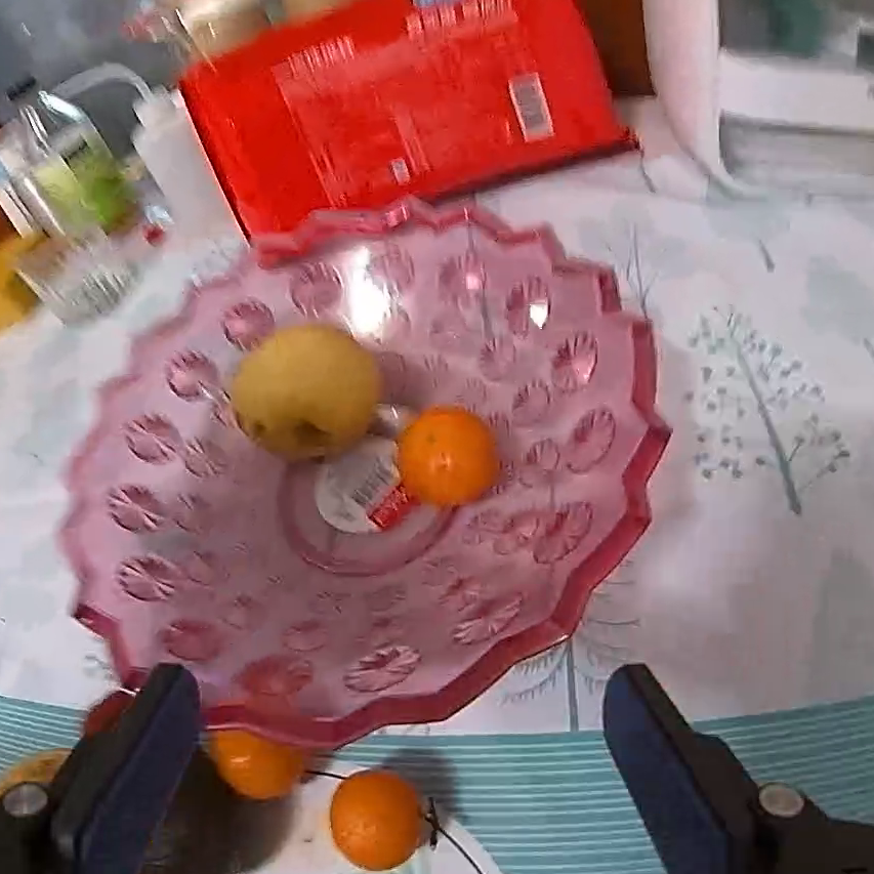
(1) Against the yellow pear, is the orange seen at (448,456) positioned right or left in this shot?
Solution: right
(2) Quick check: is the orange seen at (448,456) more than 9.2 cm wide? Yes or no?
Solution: no
